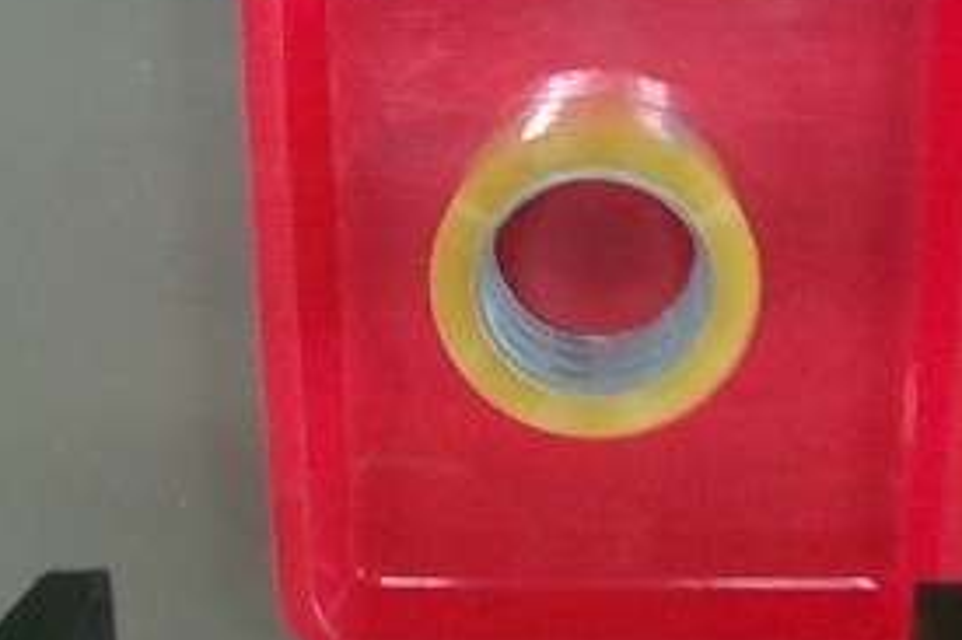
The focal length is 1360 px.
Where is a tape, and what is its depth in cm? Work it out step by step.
Pixel: (592, 386)
Opposite edges: (474, 387), (716, 159)
Apparent size = sqrt((716 - 474)^2 + (387 - 159)^2) = 332 px
Physical size ≈ 11.4 cm
Depth = focal length * physical size / apparent size = 1360 * 11.4 / 332 = 46.7 cm
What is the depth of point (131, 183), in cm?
50.0
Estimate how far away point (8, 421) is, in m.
0.521
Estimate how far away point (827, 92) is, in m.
0.491
